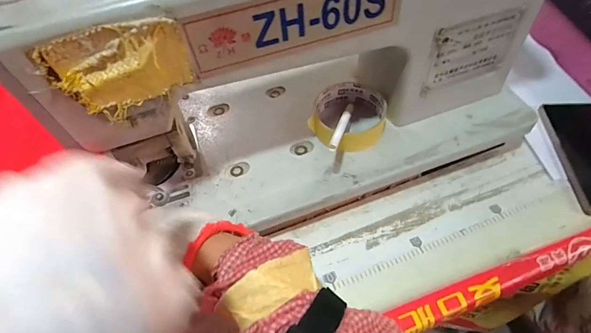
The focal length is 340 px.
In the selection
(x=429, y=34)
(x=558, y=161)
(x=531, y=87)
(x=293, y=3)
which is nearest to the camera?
(x=293, y=3)

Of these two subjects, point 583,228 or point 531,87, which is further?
point 531,87

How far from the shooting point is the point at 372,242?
1.222 feet

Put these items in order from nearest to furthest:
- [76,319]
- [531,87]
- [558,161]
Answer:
1. [76,319]
2. [558,161]
3. [531,87]

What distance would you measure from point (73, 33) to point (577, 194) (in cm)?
49.7

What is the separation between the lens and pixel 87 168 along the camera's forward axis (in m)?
0.140

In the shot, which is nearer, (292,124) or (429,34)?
(429,34)

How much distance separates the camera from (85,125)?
0.853 ft

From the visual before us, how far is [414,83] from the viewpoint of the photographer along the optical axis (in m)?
0.344

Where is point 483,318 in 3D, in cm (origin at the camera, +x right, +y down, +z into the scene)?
(39.1, 31.5, 71.1)

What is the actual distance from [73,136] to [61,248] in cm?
18.3

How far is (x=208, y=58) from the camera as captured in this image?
0.253m

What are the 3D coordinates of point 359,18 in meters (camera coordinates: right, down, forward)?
(0.050, -0.116, 0.270)

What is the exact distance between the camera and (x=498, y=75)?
389mm

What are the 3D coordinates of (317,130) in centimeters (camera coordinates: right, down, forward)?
(2.4, -3.9, 37.2)

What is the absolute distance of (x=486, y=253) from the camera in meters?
0.355

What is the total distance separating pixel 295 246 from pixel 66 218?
0.487ft

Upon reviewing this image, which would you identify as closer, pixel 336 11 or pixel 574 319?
pixel 336 11

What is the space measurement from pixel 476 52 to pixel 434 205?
0.551ft

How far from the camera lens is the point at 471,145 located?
1.232ft

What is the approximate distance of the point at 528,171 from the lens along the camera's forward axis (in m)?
0.410

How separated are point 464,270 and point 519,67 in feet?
1.117

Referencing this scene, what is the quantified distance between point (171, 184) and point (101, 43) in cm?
18.2
